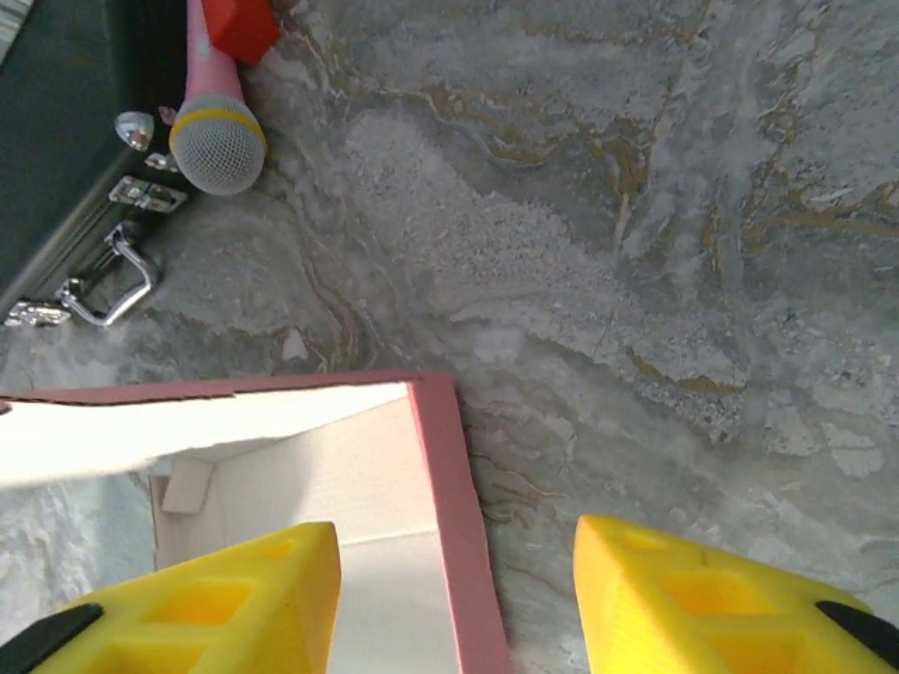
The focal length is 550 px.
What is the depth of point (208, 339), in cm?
36.2
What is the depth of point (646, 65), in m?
0.200
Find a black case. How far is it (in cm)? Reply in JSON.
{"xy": [86, 195], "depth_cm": 34.7}
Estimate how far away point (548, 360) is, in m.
0.216
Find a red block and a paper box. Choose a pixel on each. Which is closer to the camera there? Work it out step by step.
Red block: at (242, 24), depth ≈ 32.3 cm
Paper box: at (360, 452), depth ≈ 27.1 cm
Depths: 27.1 < 32.3
Answer: paper box
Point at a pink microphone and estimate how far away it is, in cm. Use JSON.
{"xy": [217, 141], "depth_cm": 29.9}
